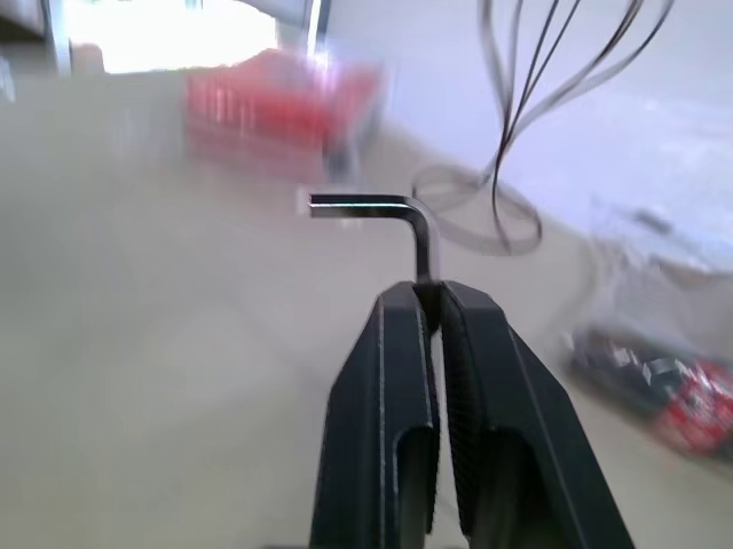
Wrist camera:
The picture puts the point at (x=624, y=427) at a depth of 33 centimetres.
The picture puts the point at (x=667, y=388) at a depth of 30 centimetres.
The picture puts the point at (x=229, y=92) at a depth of 48 centimetres.
